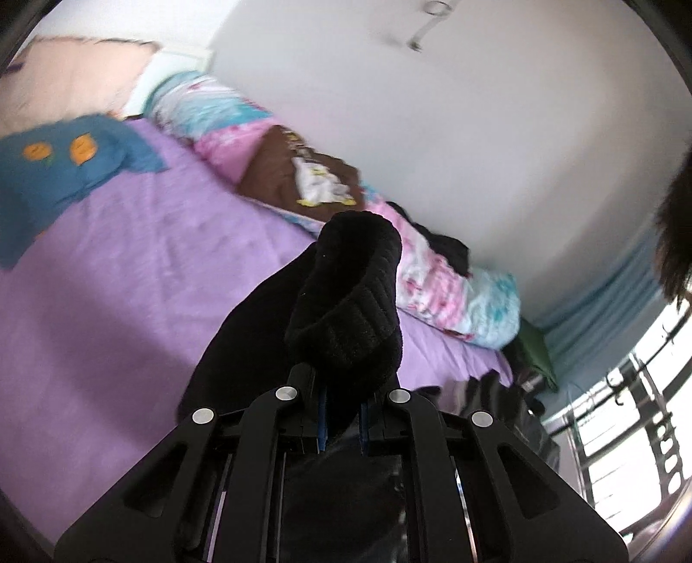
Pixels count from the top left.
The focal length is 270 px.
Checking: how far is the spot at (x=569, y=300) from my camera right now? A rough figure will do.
121cm
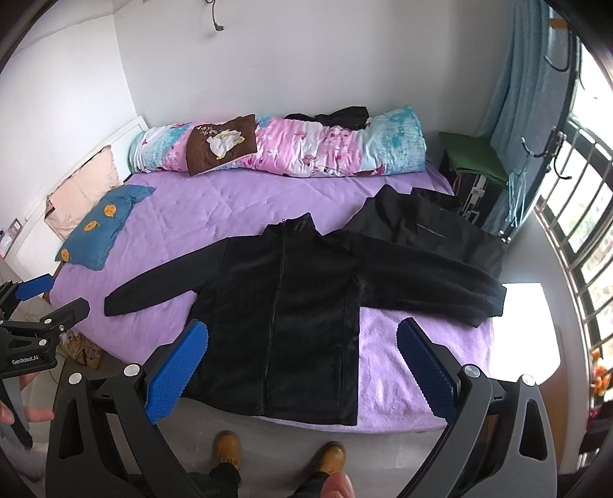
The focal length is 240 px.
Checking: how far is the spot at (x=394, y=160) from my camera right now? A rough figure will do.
101cm
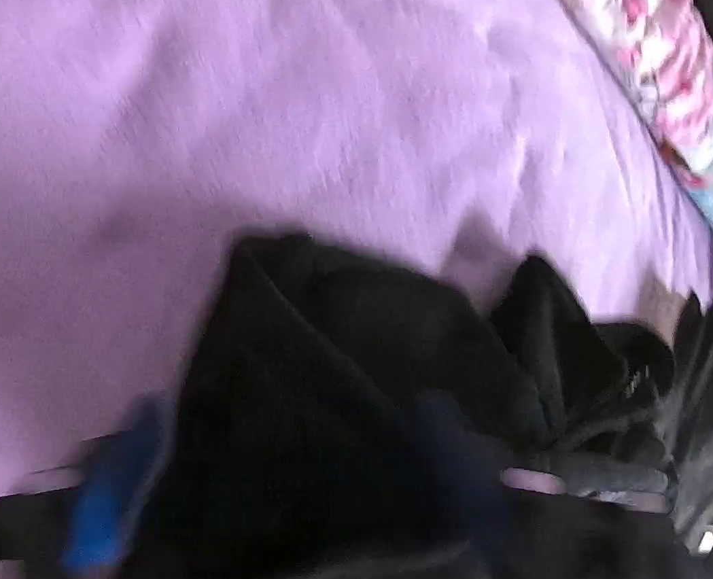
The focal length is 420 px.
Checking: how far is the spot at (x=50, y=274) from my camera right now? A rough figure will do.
13cm
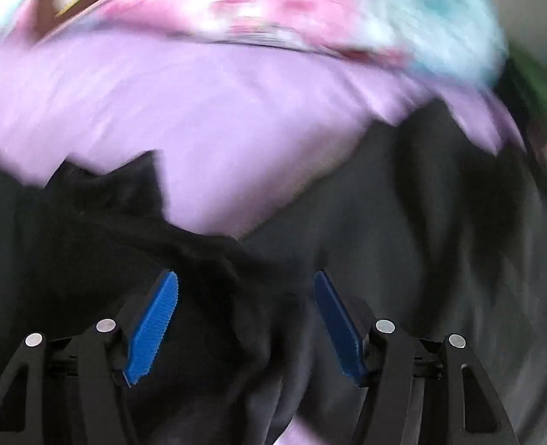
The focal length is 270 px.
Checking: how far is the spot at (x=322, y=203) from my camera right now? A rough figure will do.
20cm
